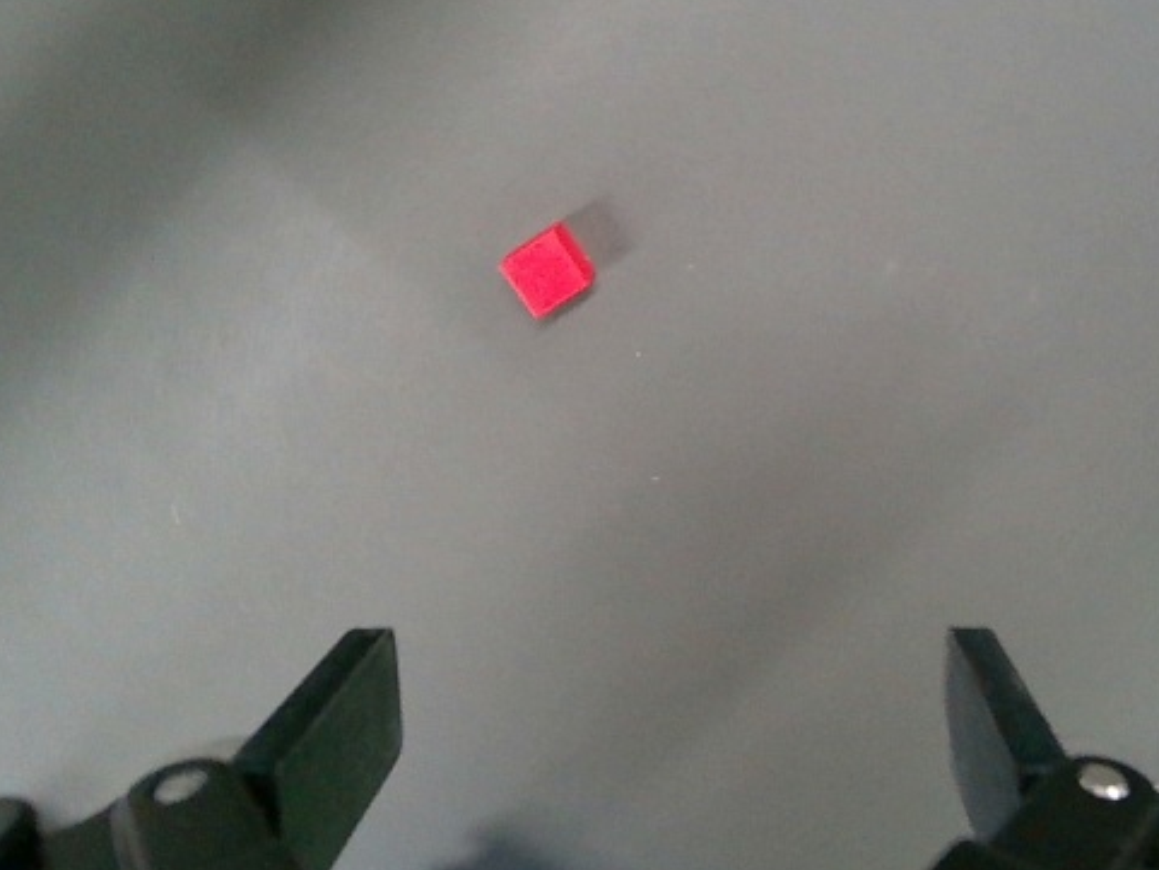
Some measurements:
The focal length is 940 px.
In reality, the red cube is 43 mm wide.
The red cube is at a depth of 504 mm.
